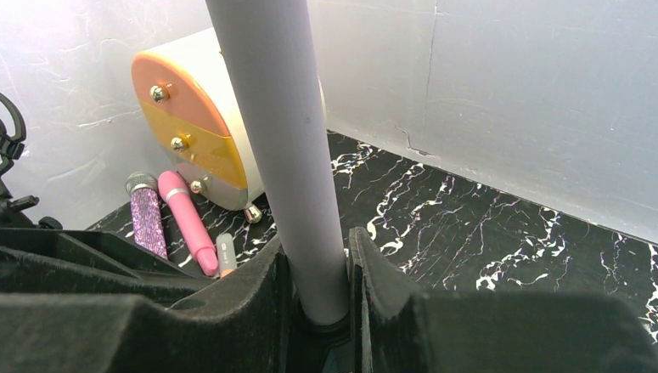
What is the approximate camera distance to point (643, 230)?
464 millimetres

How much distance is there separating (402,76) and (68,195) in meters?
0.57

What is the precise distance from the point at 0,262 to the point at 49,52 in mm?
539

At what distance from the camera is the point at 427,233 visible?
514mm

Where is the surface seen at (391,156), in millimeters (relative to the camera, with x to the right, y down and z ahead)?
(113, -53, 658)

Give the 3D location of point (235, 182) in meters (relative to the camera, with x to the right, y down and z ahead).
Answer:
(-0.123, -0.005, 0.492)

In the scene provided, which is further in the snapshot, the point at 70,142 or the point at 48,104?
the point at 70,142

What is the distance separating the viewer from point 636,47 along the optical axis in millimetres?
385

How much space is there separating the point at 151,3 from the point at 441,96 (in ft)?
1.59

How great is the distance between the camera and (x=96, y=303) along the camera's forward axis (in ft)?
0.11

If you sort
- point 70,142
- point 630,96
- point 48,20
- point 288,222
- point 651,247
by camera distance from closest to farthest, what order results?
point 288,222, point 630,96, point 651,247, point 48,20, point 70,142

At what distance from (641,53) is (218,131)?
478 mm

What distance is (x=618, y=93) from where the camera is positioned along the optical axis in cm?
41.6

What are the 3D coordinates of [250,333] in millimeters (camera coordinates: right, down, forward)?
(-15, 28, 70)

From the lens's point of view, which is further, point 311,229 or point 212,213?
point 212,213

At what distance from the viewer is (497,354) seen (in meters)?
0.03

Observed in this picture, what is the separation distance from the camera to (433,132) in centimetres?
61.3

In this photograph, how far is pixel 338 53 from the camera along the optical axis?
26.04 inches

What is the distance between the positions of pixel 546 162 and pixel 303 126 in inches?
20.94

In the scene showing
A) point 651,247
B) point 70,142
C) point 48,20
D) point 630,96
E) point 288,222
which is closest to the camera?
point 288,222

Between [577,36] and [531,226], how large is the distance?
0.24 m

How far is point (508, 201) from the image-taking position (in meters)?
0.54
